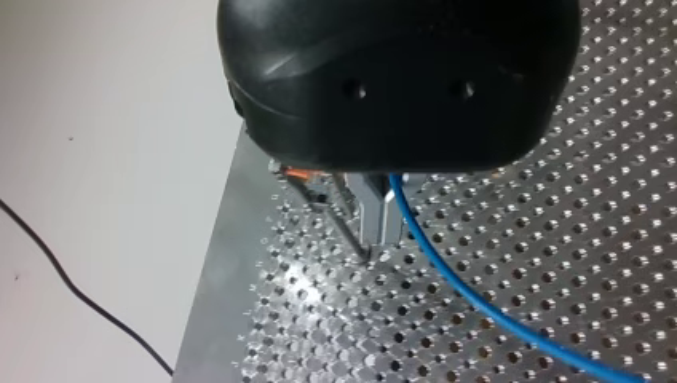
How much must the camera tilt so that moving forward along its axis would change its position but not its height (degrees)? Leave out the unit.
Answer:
63
